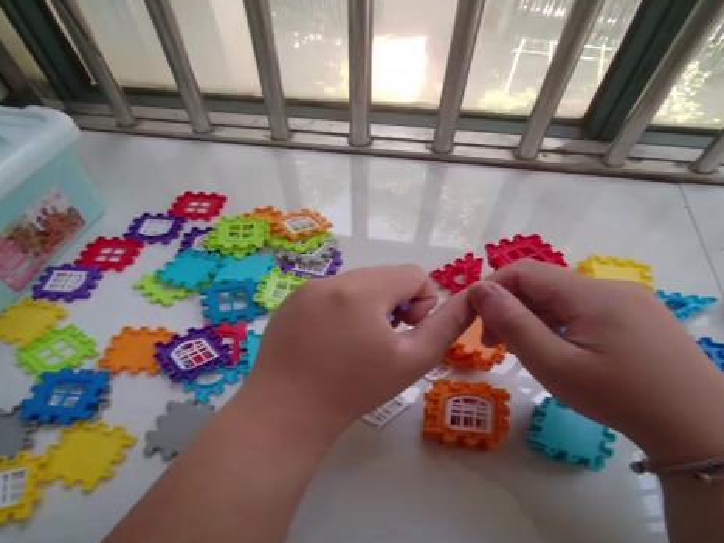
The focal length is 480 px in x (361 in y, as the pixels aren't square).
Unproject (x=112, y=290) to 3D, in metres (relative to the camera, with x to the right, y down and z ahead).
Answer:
(-0.223, 0.024, 0.431)

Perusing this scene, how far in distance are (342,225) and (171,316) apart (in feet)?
1.30

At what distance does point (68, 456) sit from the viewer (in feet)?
1.03

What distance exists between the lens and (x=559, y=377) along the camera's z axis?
22.3 cm

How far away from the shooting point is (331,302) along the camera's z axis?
0.24m

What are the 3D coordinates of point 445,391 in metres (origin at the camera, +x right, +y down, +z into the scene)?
(0.057, 0.108, 0.317)

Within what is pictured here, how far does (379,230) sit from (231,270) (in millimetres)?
355

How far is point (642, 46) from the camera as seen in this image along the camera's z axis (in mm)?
515

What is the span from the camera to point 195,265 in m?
0.44

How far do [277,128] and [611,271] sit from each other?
429mm

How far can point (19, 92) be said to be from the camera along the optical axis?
62.6 cm

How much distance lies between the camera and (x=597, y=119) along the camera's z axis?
0.58m

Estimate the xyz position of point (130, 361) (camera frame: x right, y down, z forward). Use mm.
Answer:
(-181, 93, 370)

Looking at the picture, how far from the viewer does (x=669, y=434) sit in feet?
0.66

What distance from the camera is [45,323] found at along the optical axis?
40.2 centimetres

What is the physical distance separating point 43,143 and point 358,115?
314 millimetres

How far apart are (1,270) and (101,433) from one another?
201 mm
